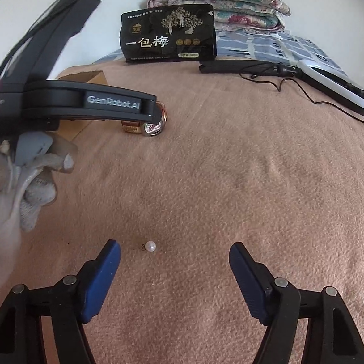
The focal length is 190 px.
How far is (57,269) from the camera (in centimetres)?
13.7

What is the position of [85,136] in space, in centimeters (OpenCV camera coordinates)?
(-14.2, -6.9, 24.9)

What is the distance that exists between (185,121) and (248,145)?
0.086 meters

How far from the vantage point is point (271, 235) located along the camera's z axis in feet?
0.459

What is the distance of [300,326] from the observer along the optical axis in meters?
0.091

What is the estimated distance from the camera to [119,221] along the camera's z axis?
16.1 centimetres

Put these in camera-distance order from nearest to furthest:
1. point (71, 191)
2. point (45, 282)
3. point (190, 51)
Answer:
point (45, 282), point (71, 191), point (190, 51)

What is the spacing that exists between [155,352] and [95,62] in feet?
2.869

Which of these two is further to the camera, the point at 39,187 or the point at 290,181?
the point at 290,181

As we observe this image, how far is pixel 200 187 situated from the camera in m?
0.175

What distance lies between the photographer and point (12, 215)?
87 mm

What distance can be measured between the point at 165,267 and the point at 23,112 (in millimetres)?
139

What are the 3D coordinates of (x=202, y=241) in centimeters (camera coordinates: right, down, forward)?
(1.6, 4.7, 14.5)

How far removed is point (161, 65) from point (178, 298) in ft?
1.497

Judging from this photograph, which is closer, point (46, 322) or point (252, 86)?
point (46, 322)

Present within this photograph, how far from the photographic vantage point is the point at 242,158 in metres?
0.192

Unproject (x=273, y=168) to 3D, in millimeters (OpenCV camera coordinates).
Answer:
(94, -15, 180)

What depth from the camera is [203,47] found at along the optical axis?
0.349m

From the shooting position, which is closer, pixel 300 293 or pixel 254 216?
pixel 300 293

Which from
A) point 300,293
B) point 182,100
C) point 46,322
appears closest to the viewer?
point 300,293

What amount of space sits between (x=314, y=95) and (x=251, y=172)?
10.57 inches

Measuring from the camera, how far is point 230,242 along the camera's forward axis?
141 mm

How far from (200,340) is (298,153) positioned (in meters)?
0.208
